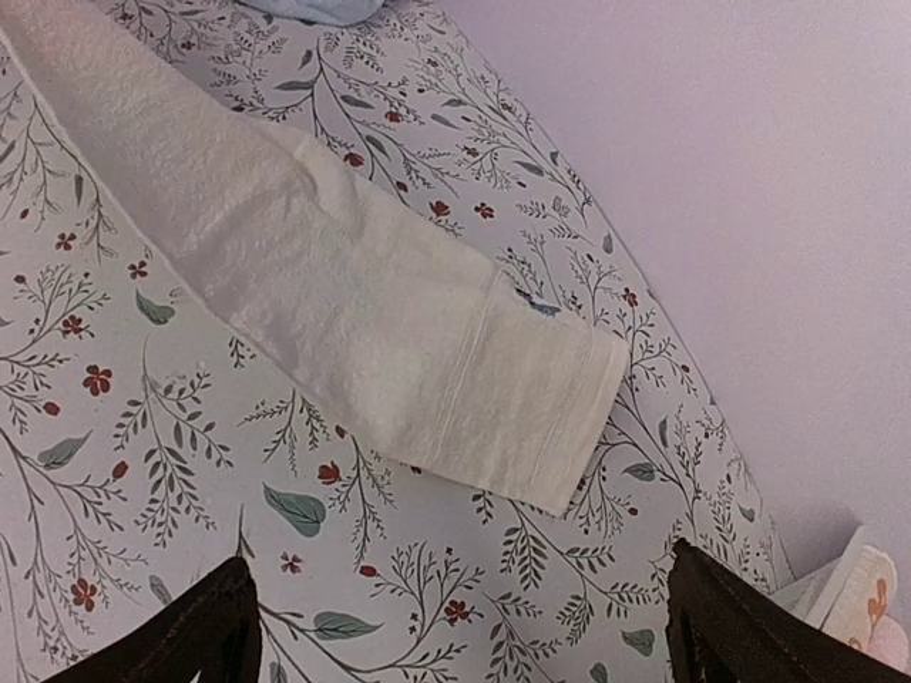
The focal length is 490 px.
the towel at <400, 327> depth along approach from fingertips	179 mm.
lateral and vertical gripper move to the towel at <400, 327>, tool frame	32 mm left / 20 mm down.
